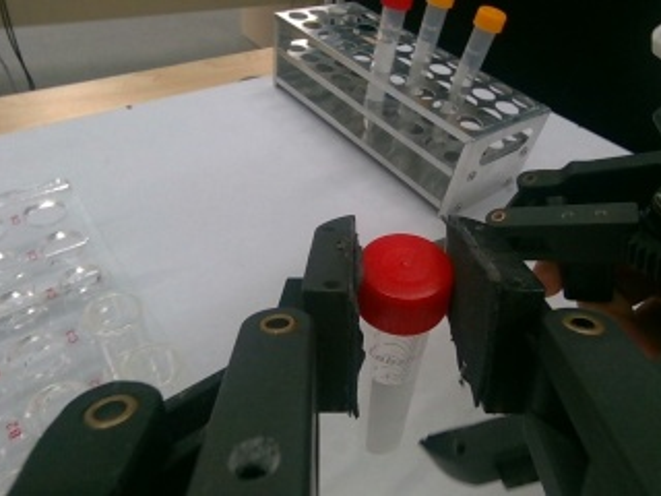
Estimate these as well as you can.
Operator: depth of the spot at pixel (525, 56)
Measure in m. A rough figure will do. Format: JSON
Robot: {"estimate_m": 0.99}
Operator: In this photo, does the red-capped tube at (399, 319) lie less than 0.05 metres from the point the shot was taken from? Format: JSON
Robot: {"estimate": false}
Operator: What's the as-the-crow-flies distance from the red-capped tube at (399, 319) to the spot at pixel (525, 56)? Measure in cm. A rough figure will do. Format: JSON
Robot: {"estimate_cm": 109}
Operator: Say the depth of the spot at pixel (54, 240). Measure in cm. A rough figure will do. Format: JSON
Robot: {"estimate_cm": 20}
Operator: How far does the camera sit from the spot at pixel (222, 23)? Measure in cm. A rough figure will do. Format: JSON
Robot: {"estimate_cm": 233}
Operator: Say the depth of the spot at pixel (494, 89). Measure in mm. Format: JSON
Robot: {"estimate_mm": 353}
